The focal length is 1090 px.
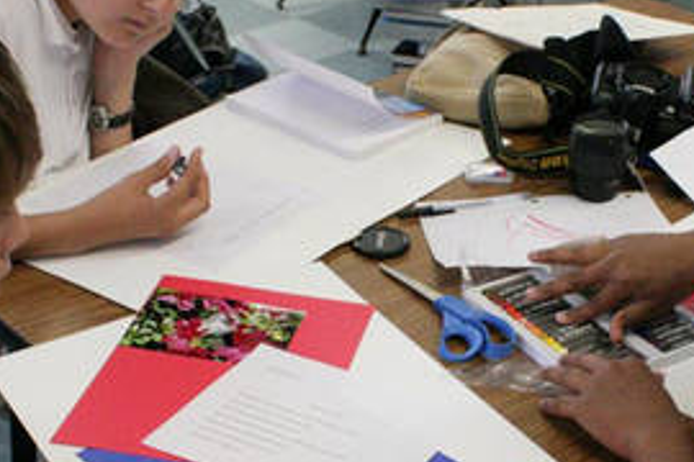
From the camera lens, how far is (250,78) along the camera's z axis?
2.39m

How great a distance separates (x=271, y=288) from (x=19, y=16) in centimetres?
61

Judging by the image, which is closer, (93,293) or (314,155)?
(93,293)

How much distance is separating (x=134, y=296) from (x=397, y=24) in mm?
2577

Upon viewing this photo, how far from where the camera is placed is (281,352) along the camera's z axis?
1130 mm

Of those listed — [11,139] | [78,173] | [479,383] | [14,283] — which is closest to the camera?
[11,139]

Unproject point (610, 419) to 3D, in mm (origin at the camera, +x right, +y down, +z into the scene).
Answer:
(243, 174, 978)

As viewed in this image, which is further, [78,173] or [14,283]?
[78,173]

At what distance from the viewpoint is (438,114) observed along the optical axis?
1.63 metres

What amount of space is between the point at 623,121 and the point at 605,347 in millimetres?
493

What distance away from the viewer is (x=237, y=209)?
1.41 meters

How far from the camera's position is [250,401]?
1062 mm

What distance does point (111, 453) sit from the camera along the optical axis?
3.31 ft

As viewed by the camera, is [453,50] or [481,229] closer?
[481,229]

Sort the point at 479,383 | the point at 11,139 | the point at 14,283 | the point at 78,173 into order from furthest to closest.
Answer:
1. the point at 78,173
2. the point at 14,283
3. the point at 479,383
4. the point at 11,139

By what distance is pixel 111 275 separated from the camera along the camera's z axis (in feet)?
4.22

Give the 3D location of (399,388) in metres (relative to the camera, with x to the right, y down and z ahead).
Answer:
(0.05, 0.16, 1.07)

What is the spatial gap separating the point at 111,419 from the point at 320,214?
1.45ft

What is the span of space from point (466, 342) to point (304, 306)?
19 cm

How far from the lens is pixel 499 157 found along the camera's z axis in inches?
58.0

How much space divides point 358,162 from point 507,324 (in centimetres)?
45

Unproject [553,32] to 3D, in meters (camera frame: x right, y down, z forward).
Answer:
(0.33, -0.31, 1.76)

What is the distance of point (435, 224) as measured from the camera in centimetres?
135
